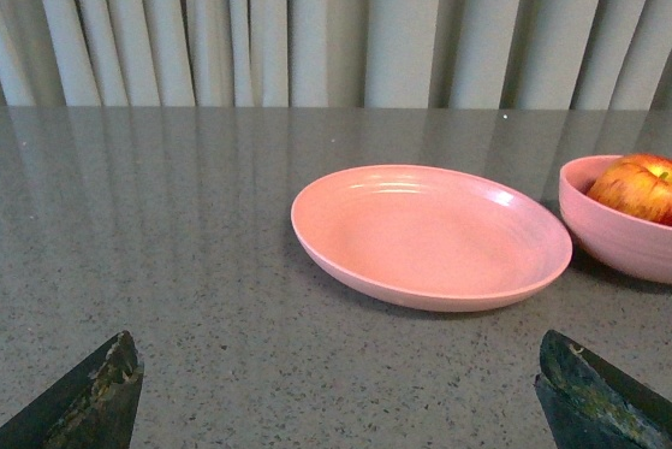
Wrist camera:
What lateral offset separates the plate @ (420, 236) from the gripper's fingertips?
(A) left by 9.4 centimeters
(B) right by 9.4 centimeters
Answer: (B)
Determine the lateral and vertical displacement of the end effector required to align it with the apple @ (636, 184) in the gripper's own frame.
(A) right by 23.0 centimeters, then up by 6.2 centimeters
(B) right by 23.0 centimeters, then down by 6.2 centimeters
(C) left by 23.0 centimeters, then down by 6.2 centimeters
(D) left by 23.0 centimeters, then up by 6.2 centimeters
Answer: (B)
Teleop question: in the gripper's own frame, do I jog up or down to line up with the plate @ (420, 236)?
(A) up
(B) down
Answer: (B)
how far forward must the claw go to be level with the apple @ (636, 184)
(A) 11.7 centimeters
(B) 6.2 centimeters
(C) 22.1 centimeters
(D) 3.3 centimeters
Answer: (C)
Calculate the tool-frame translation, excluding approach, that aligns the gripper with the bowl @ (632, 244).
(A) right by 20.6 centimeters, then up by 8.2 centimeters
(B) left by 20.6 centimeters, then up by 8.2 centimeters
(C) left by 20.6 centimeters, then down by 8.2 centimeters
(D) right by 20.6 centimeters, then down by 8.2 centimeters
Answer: (D)
